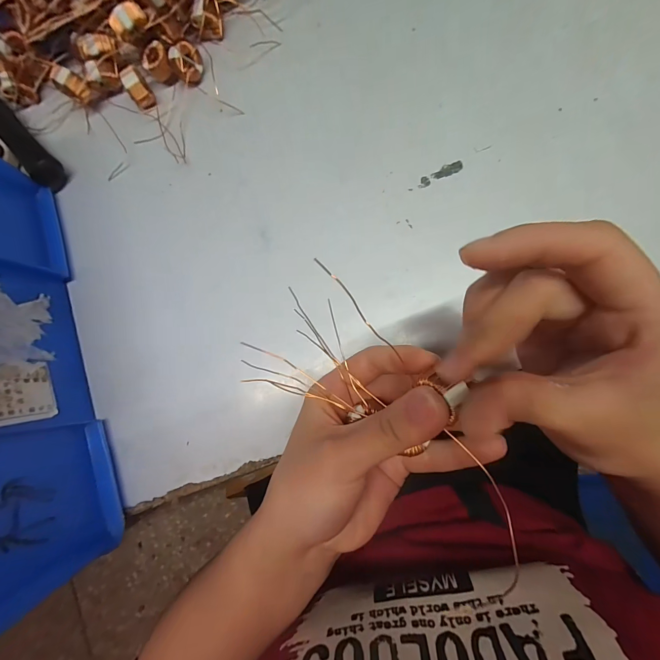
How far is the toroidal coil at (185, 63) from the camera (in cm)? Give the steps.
Edge pixels: (186, 40), (186, 85)
Actual span ≈ 3.5 cm
Span in pixels = 85 - 40 = 45 px
Focal length ≈ 310 px
Depth = focal length · actual span / span in pixels = 310 · 3.5 / 45 = 24.1 cm
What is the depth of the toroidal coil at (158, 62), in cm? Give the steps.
Edge pixels: (153, 40), (166, 83)
Actual span ≈ 3.6 cm
Span in pixels = √((166 - 153)² + (83 - 40)²) = 45 px
Depth = focal length · actual span / span in pixels = 310 · 3.6 / 45 = 24.8 cm
